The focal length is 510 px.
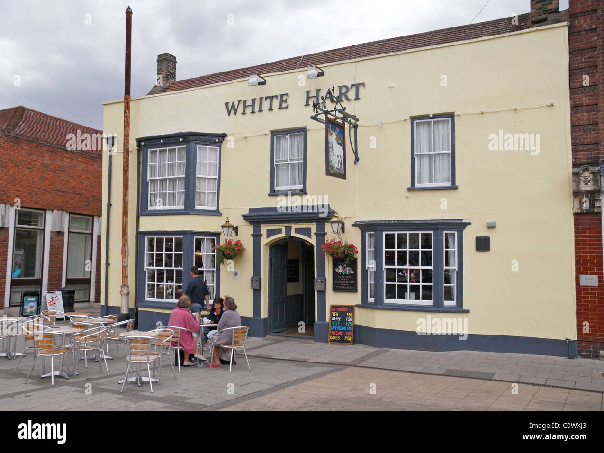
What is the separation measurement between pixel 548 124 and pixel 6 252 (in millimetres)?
17179

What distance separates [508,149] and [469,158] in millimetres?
838

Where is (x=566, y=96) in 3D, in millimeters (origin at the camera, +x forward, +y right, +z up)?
(10747, 5619, 2754)

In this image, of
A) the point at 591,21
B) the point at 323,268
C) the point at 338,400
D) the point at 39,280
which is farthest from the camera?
the point at 39,280

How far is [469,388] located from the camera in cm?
809

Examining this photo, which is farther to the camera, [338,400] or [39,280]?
[39,280]

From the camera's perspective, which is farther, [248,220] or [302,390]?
[248,220]

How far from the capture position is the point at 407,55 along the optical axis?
40.5ft

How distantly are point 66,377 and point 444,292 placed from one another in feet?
25.9

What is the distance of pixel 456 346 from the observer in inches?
447

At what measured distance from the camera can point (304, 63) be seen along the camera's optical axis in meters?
16.3

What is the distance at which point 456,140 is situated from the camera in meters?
11.7

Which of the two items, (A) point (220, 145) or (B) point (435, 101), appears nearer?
(B) point (435, 101)

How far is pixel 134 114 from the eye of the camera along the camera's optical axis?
15924 mm

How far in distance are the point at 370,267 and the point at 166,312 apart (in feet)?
20.0

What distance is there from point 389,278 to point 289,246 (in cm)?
365

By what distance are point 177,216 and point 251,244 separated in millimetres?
2349

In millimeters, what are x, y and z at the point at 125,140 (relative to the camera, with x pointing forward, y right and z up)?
(15081, -5254, 2564)

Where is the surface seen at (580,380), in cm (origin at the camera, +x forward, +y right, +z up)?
(857, 472, -261)

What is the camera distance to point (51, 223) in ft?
63.0

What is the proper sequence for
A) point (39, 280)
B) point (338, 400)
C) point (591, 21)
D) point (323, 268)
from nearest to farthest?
point (338, 400) < point (591, 21) < point (323, 268) < point (39, 280)

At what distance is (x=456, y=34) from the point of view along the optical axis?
47.5 feet

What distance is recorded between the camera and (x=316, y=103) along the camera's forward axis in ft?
42.2
